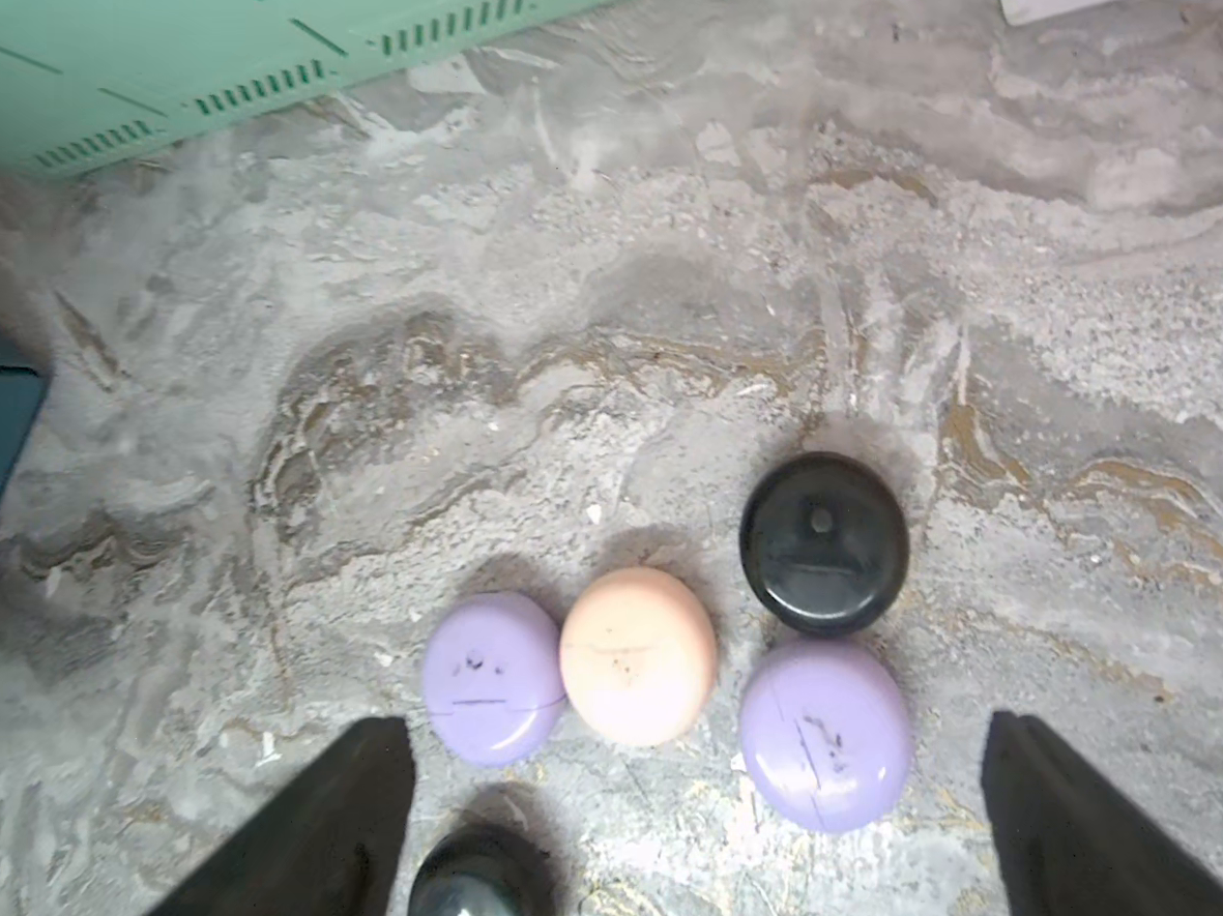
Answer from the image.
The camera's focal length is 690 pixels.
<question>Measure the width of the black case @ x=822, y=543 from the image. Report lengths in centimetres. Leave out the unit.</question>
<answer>4.9</answer>
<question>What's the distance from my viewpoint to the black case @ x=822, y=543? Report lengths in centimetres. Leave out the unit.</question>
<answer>19.9</answer>
